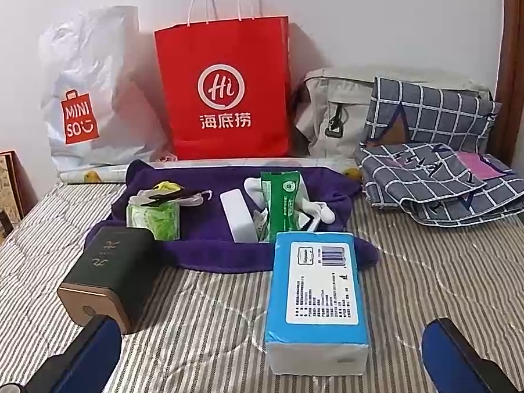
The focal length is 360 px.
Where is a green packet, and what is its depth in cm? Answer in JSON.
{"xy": [279, 186], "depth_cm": 49.2}
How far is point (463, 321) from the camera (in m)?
0.358
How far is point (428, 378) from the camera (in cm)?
30.6
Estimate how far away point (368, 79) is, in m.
0.584
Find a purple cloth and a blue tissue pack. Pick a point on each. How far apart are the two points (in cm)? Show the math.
Purple cloth: pixel (205, 247), depth ≈ 43.7 cm
Blue tissue pack: pixel (315, 323), depth ≈ 30.3 cm
Offset in the image plane ≈ 13.2 cm
Depth offset = 43.7 - 30.3 = 13.4 cm
Distance = √(offset in the image plane² + depth offset²) = √(13.2² + 13.4²) = 18.8 cm
